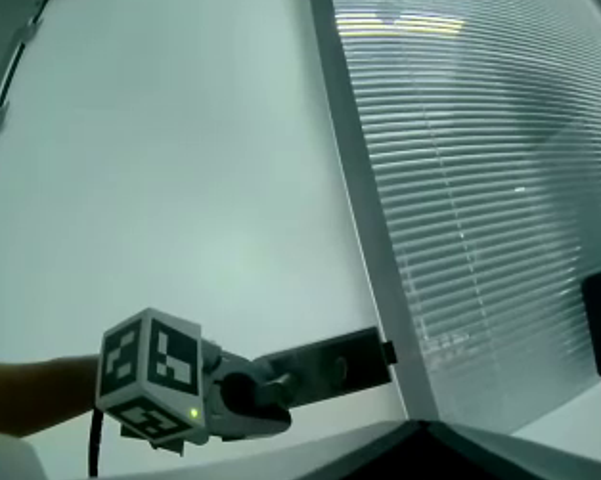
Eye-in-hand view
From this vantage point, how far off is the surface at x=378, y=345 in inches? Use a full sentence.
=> The distance from the camera to the surface at x=378, y=345 is 12.3 inches.
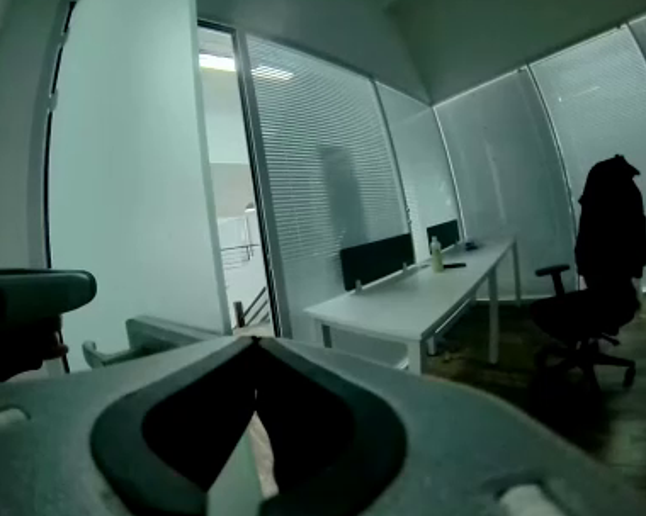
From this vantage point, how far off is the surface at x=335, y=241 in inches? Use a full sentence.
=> The distance from the camera to the surface at x=335, y=241 is 57.9 inches.
